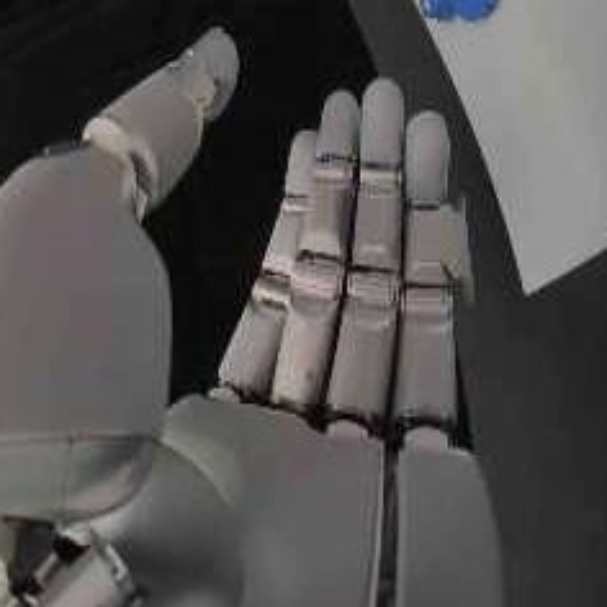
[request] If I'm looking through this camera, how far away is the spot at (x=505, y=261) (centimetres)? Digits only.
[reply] 24.2
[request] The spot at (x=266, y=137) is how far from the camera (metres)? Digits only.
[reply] 0.721
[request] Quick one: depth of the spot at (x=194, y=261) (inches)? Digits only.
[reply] 27.3
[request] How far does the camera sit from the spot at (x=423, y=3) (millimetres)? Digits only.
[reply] 196
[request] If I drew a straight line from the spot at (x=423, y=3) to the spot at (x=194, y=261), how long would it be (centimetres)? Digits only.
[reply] 59.3
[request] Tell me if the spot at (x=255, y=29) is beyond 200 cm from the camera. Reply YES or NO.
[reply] NO.
